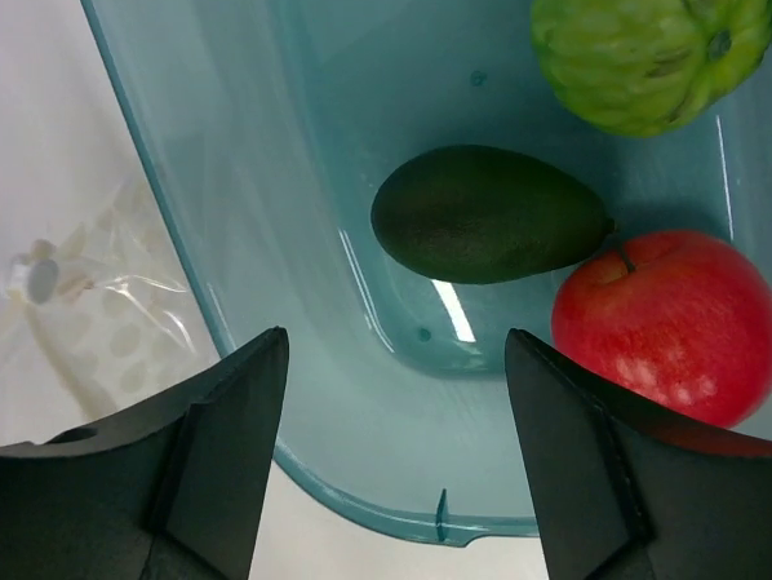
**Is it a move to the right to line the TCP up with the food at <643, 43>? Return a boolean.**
true

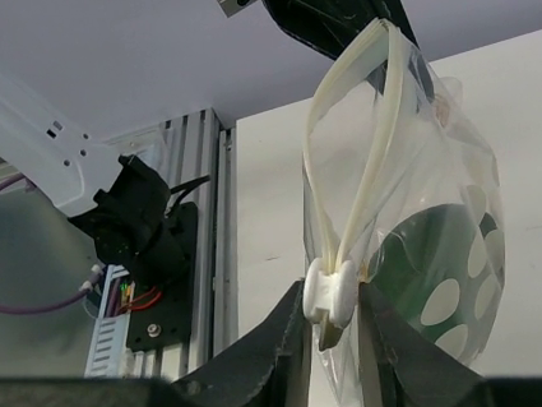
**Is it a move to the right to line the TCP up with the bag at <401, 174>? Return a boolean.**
true

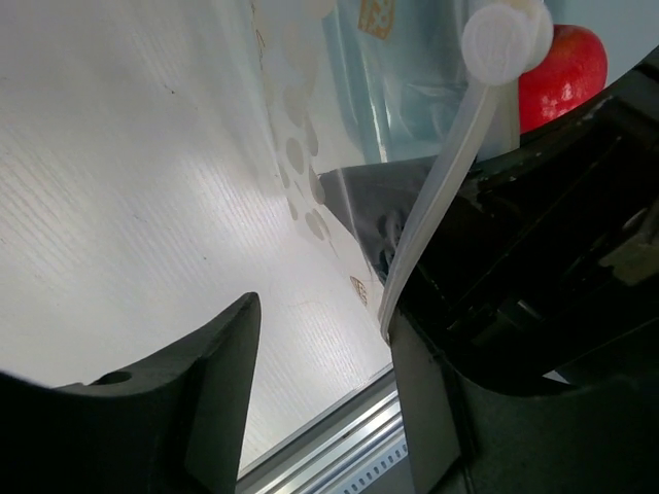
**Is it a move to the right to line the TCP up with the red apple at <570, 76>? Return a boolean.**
true

